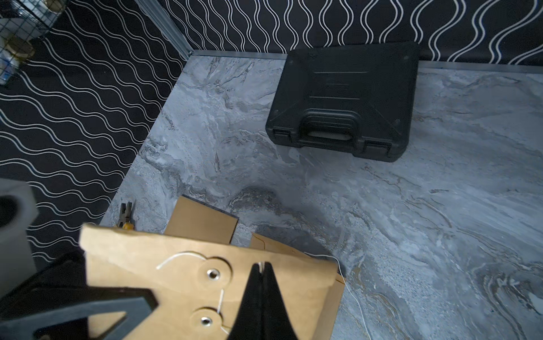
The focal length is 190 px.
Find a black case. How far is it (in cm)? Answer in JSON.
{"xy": [342, 106], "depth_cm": 32.7}
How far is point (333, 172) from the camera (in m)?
0.36
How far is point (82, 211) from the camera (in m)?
0.56
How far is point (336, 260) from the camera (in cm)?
31.2
